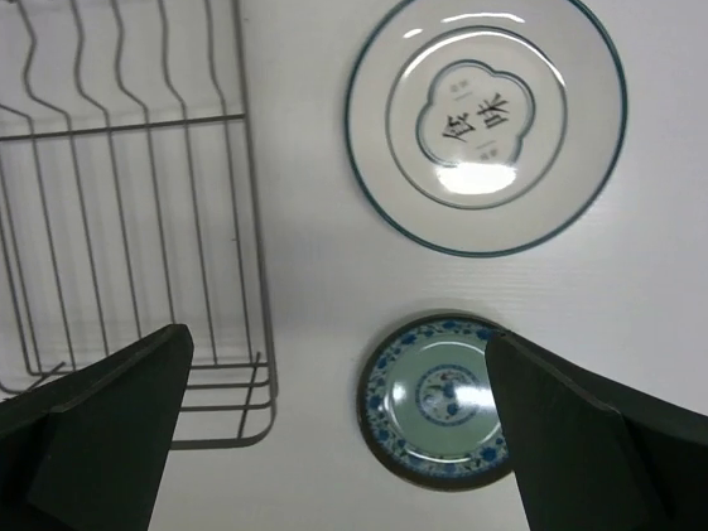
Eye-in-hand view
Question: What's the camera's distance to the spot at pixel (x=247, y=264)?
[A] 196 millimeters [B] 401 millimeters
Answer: B

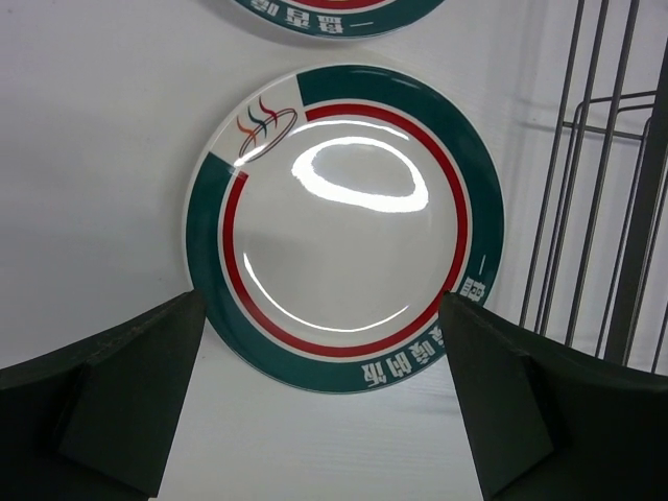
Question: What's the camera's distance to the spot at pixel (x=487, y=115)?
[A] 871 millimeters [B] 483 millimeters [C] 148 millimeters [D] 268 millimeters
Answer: D

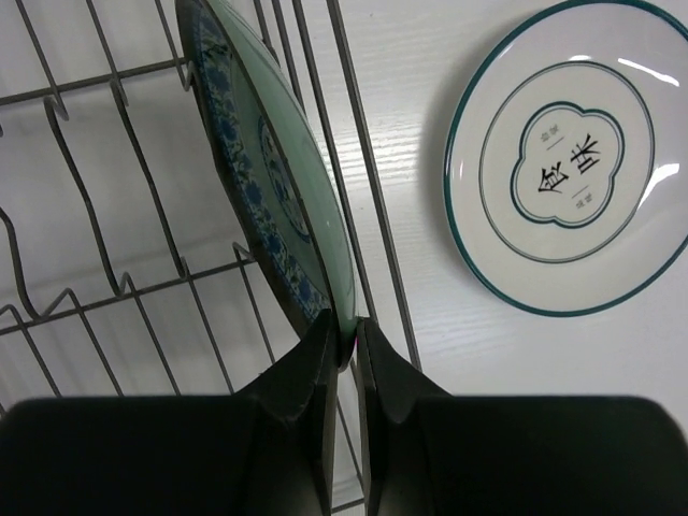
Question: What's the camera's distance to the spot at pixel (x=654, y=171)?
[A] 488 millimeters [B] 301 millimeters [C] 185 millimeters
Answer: B

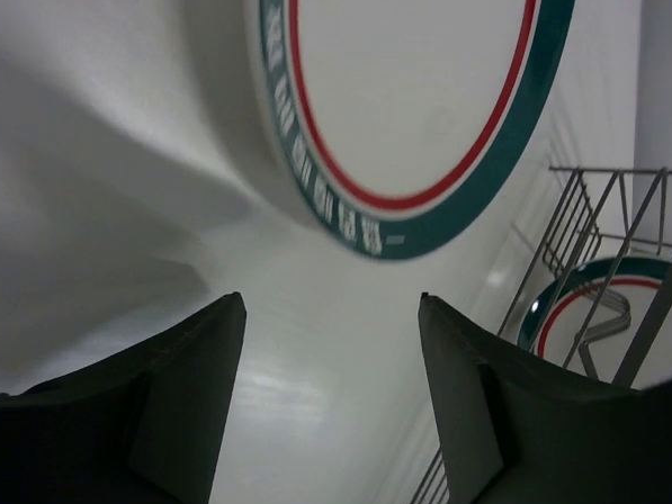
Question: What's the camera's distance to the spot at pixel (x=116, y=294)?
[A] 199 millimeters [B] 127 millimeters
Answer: B

